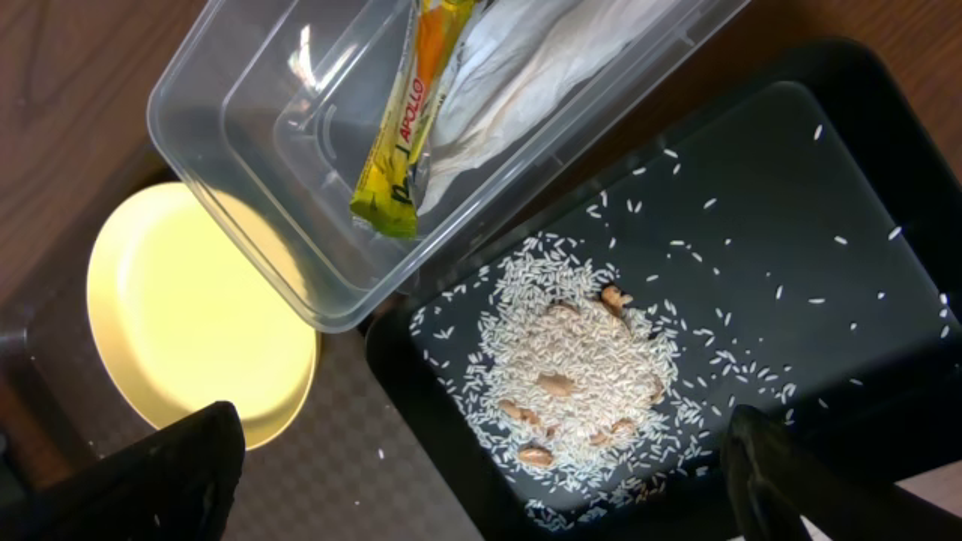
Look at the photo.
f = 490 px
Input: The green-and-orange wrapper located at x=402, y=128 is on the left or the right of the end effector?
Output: Left
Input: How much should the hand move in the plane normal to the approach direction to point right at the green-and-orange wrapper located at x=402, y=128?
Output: 0.038m left; 0.034m up
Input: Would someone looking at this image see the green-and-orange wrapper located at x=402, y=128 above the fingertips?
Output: Yes
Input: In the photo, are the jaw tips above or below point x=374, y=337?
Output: Below
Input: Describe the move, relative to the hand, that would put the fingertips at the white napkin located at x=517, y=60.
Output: 0.019m right; 0.065m up; 0.190m forward
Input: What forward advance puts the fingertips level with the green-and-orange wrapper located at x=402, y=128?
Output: 0.175m
